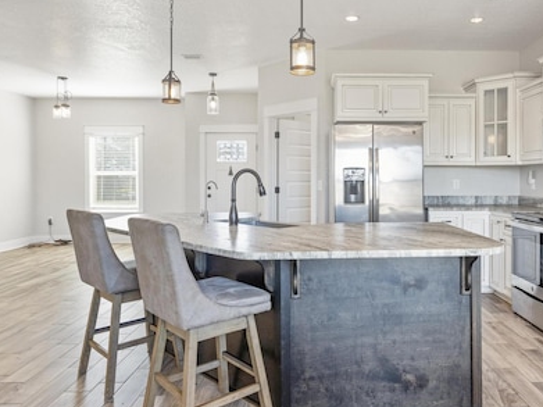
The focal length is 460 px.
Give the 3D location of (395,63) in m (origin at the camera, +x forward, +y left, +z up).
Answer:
(4.94, -1.39, 1.57)

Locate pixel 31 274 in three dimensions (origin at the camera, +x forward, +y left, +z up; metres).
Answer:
(6.04, 2.86, -0.84)

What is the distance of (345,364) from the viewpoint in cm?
224

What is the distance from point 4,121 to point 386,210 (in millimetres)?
6449

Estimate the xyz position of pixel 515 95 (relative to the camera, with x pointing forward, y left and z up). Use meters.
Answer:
(4.26, -2.43, 1.07)

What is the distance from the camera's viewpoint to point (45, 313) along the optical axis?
435 cm

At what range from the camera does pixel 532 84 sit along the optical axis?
157 inches

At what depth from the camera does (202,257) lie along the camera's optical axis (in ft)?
9.36

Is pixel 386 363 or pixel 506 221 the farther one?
pixel 506 221

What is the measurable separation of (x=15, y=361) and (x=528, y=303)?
370cm

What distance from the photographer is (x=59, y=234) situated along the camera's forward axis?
341 inches

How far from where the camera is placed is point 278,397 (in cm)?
230

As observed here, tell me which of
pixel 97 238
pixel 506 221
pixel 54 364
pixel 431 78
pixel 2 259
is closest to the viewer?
pixel 97 238

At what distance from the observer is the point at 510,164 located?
4433 mm

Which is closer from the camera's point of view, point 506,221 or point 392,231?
point 392,231

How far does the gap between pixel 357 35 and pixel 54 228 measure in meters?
6.58

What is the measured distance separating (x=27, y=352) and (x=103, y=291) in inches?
46.1

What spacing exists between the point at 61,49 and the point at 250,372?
451 centimetres

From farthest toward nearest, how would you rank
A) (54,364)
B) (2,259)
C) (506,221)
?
(2,259) → (506,221) → (54,364)

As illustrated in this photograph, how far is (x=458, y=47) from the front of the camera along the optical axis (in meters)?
4.78

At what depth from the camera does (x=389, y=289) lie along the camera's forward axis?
2.22 metres

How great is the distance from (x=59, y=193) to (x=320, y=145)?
553 cm

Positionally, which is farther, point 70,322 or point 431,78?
point 431,78
